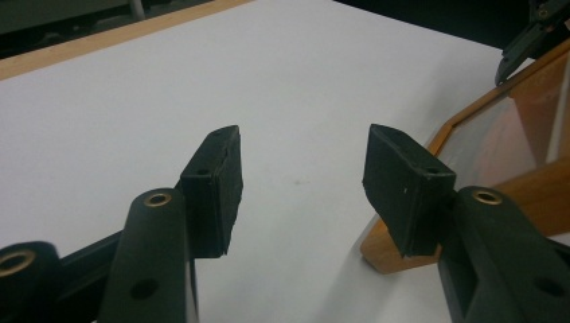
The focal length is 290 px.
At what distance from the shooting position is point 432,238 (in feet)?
0.27

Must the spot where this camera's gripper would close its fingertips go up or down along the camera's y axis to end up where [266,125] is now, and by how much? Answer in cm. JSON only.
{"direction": "up", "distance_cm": 2.9}

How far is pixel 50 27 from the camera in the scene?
4.887ft

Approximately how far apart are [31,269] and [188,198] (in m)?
0.03

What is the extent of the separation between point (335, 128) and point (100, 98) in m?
0.23

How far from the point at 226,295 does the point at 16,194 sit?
0.16 metres

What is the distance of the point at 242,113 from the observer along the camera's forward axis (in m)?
0.28

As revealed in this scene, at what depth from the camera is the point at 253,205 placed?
0.680ft

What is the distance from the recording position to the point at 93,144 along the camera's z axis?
0.24m

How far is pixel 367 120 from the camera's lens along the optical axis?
0.29 metres

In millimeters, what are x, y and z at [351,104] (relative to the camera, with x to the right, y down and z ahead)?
(70, -61, 308)

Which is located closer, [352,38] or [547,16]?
[547,16]

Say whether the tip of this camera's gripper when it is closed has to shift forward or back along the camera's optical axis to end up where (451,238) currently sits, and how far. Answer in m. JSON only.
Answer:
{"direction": "back", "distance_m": 0.033}

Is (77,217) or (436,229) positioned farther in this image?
(77,217)

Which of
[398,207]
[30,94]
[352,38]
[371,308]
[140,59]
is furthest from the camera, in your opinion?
[352,38]

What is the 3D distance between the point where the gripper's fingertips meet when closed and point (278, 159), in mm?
135

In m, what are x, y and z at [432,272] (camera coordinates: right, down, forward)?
(0.091, 0.069, 0.180)

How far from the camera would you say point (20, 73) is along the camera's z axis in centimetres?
30.4

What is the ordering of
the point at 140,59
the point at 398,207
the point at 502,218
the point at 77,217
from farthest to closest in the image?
the point at 140,59, the point at 77,217, the point at 398,207, the point at 502,218

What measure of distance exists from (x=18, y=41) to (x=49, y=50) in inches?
59.11

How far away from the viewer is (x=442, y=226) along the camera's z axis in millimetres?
79

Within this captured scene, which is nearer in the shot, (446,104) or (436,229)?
(436,229)

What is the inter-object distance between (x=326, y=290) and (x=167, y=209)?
126 mm

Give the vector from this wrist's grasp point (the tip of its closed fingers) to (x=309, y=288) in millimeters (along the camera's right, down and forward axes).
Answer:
(10, 78, 61)

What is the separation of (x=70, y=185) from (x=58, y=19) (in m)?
1.64

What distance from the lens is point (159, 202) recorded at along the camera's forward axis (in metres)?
0.08

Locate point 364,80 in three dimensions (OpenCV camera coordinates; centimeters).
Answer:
(9.5, -9.7, 34.6)
